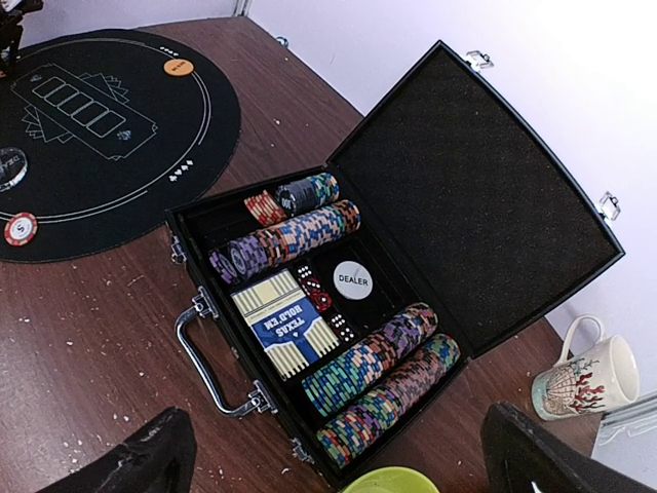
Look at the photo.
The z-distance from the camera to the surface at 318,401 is 264 millimetres.
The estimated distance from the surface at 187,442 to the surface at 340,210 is 311 millimetres.
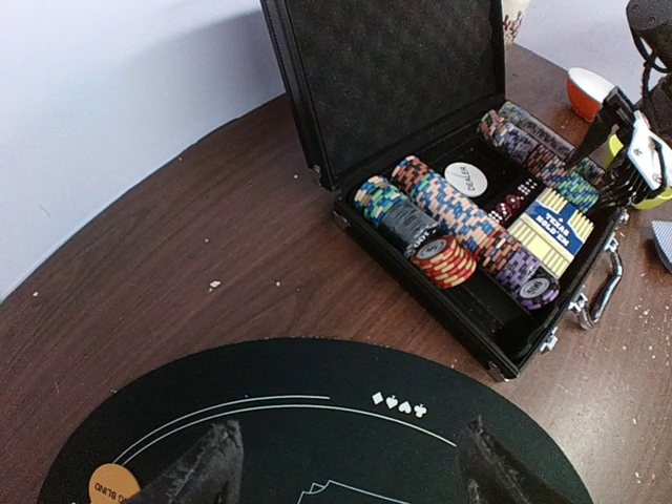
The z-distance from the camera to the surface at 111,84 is 267 millimetres.
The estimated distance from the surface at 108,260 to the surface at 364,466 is 295 millimetres.
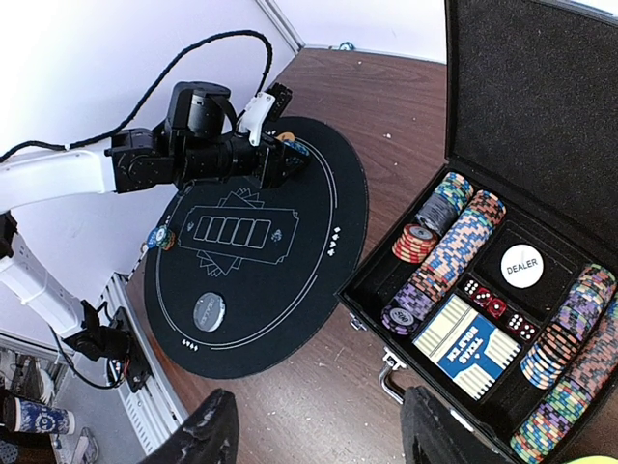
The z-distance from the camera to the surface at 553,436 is 187 millimetres.
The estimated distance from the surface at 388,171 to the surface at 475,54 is 213 millimetres.
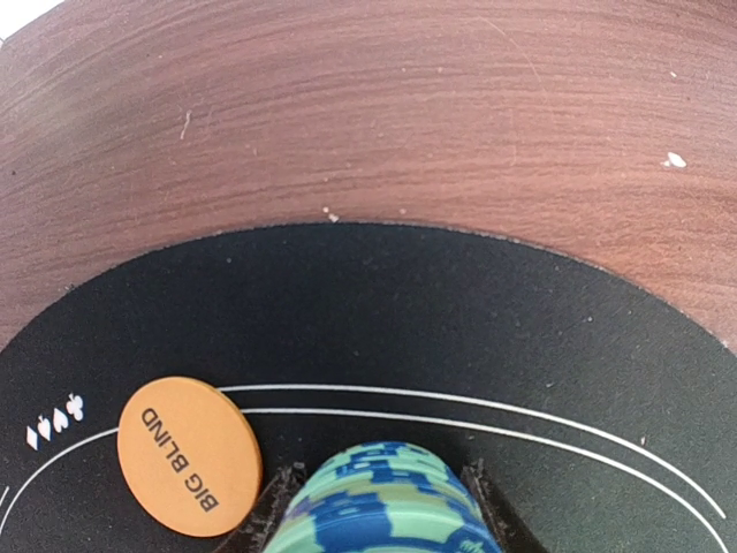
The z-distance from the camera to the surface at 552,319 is 100 millimetres.
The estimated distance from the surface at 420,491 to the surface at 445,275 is 57 millimetres.
